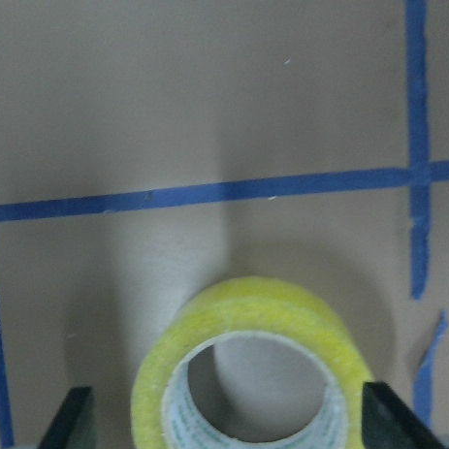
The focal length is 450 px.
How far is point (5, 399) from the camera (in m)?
0.271
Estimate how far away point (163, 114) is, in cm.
23.6
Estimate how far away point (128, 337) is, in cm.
25.4
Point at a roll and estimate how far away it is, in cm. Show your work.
Pixel: (253, 305)
Edges: (139, 371), (368, 371)
Size in pixels = 368 - 139 = 229 px
Real size ≈ 10.0 cm
Depth = focal length · real size / size in pixels = 450 · 10.0 / 229 = 19.7 cm
